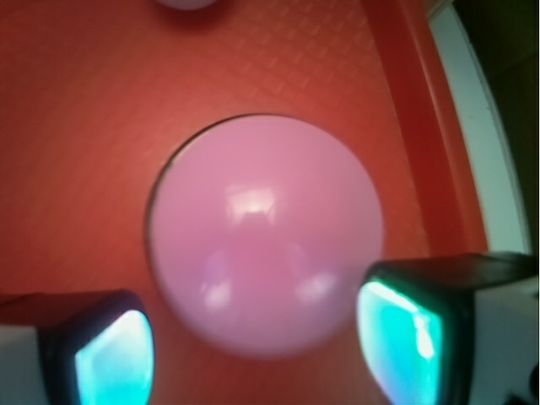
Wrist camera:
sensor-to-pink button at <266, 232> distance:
0.08 metres.
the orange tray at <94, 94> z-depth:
0.12 metres.
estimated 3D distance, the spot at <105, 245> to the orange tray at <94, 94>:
0.07 metres.
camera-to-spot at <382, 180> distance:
0.13 metres.
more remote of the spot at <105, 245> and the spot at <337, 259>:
The spot at <105, 245>.
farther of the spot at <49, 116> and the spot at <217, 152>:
The spot at <49, 116>.
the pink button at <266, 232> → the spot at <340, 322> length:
0.04 metres.
